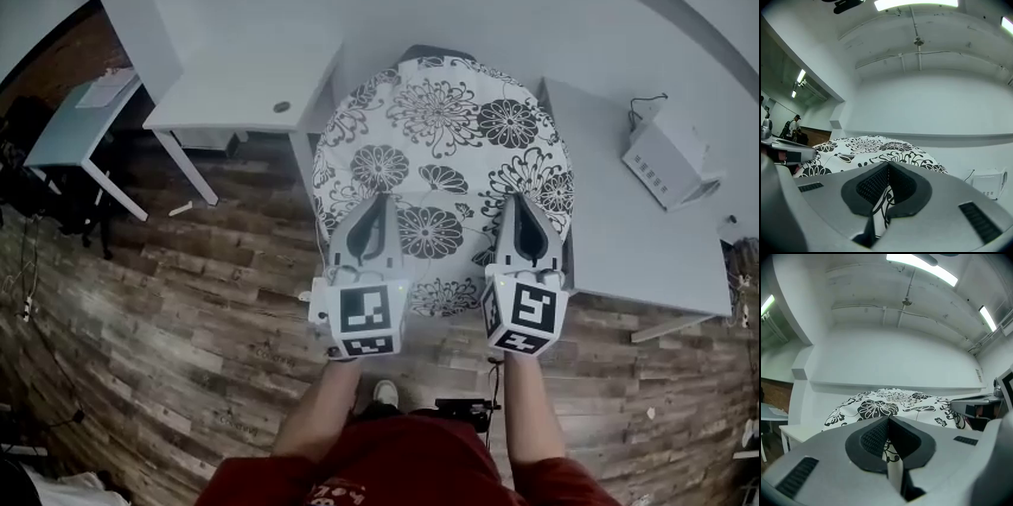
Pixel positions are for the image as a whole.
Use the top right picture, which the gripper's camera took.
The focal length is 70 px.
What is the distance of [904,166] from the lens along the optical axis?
0.290ft

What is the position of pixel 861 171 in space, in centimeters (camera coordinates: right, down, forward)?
(-2.8, 5.1, 7.4)

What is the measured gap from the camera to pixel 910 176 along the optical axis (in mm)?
64

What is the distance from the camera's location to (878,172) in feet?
0.260

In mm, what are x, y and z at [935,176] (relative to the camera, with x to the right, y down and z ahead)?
(48, 51, 58)

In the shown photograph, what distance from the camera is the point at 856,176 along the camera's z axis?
0.063 metres

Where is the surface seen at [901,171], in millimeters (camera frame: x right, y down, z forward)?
(16, 53, 77)

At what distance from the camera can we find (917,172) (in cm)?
7.1

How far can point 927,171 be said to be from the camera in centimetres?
6.9

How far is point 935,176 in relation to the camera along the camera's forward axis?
0.058 metres

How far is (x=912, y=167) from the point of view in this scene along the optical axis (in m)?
0.084

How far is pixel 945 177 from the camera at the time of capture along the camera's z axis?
0.170 feet
